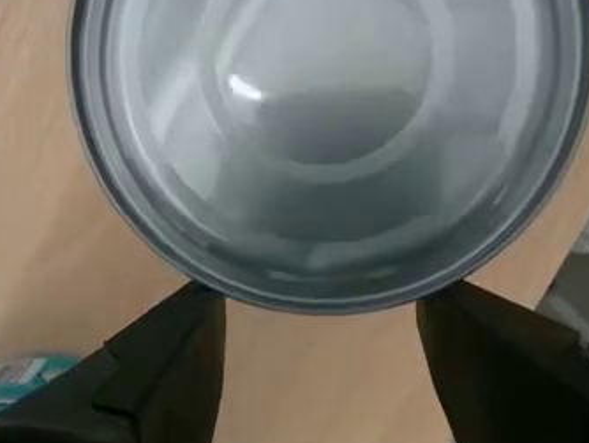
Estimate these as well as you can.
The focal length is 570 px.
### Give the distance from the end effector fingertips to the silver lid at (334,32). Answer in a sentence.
The gap from the gripper tips to the silver lid at (334,32) is around 1.9 in.

